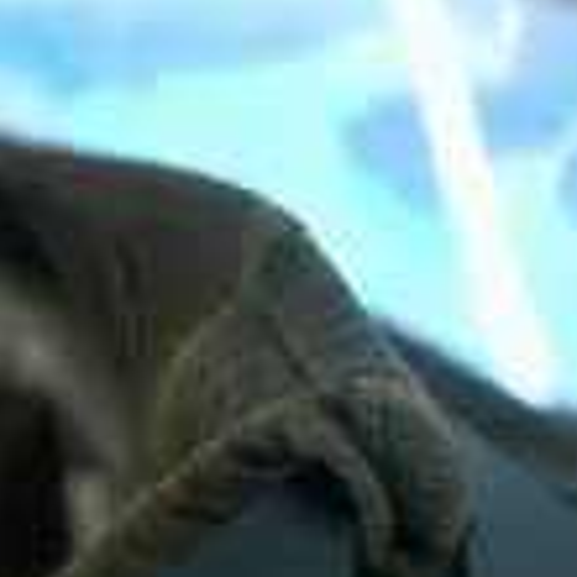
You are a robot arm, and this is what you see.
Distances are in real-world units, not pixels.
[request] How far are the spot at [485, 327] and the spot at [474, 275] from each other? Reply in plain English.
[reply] ~3.3 centimeters
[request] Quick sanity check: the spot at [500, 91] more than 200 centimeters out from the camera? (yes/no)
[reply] No
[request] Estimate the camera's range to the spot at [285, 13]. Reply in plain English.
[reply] Depth: 72.2 centimeters.
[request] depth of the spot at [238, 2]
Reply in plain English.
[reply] The camera is 70.8 centimeters from the spot at [238, 2].
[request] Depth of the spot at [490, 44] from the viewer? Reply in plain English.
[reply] It's 80.5 centimeters away.
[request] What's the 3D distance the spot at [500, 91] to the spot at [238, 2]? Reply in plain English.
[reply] Roughly 17.9 centimeters in a straight line.
